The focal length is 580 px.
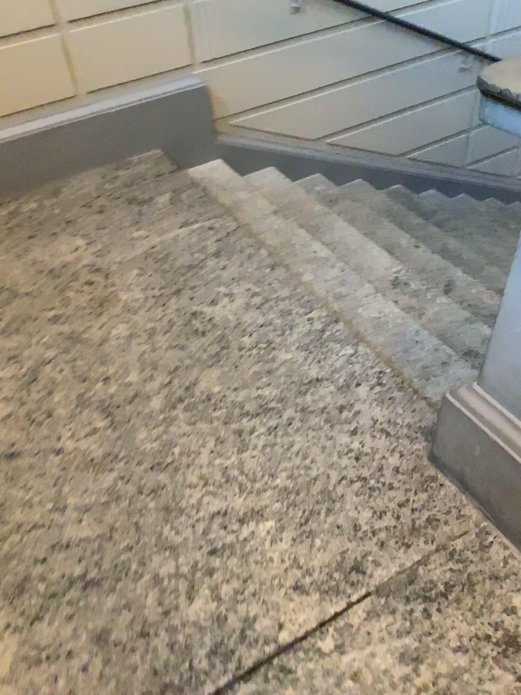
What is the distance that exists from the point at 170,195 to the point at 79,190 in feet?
1.51

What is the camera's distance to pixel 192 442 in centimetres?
165

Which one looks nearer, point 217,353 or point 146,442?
point 146,442

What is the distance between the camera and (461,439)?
1.37m

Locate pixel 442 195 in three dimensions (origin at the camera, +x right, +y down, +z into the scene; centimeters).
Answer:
(134, -106, 424)

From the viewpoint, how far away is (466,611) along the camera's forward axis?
1258 mm

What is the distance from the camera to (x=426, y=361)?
2010 millimetres

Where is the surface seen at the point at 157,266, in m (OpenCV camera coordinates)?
(-0.40, -0.29, 2.27)

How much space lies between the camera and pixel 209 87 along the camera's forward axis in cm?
298

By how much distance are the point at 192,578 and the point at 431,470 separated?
0.66 metres

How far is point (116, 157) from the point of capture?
2.89 metres

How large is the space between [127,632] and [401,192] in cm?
338

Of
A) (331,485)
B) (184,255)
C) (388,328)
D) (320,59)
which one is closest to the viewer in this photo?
(331,485)

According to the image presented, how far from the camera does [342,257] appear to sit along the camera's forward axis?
2613 millimetres

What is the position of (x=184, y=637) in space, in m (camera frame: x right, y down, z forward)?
(-0.16, 0.65, 1.26)

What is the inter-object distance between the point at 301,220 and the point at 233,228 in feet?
1.76

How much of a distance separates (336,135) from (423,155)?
2.65ft

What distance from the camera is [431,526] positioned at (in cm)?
140

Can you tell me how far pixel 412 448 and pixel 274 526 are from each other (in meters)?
0.44

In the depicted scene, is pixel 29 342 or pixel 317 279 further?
pixel 317 279

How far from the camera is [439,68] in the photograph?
366 cm

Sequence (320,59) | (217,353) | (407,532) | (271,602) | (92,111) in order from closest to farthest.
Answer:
(271,602) < (407,532) < (217,353) < (92,111) < (320,59)

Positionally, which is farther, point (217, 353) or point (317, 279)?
point (317, 279)
